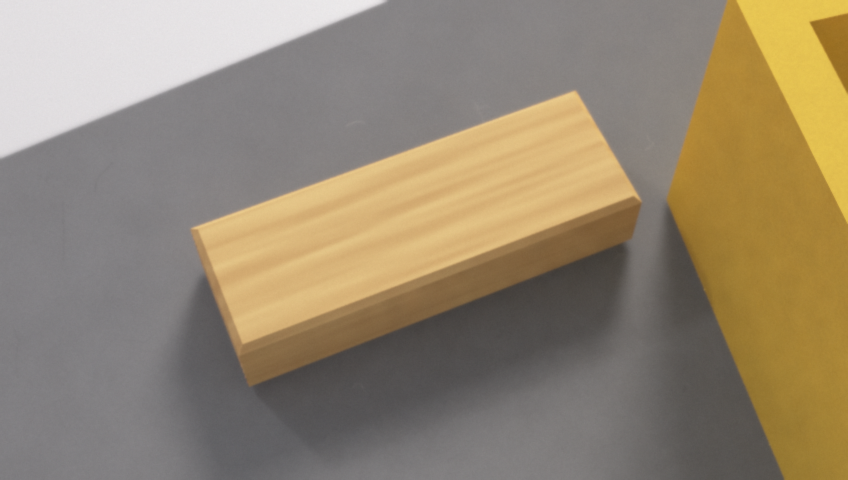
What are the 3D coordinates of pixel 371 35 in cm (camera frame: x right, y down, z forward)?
(-1.3, -5.2, 32.6)

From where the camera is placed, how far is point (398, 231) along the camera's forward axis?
0.904ft

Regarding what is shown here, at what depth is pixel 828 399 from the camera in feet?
0.775

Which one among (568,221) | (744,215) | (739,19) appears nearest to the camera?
(739,19)

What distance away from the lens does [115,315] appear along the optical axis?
0.944 feet

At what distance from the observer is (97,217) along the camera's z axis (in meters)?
0.300

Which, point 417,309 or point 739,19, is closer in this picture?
point 739,19

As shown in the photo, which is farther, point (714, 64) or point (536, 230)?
point (536, 230)

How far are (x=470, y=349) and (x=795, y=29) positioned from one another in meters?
0.099

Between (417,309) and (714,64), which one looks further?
(417,309)

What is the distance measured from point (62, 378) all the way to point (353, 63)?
105mm

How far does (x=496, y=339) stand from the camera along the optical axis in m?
0.284

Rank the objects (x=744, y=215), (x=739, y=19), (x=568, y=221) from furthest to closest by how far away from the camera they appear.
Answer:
(x=568, y=221), (x=744, y=215), (x=739, y=19)

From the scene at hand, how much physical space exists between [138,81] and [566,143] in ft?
2.797

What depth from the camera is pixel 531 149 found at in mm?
286

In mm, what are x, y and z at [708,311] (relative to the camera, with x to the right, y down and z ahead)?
(64, 16, 287)

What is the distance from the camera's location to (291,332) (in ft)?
0.870

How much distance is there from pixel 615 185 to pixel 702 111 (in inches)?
1.05

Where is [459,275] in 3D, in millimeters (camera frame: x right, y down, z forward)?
(8, 8, 274)

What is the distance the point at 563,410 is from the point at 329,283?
57 mm

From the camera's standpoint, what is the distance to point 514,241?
27.4 centimetres

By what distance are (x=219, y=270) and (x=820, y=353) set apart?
4.82 inches

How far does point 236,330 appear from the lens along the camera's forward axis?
265mm
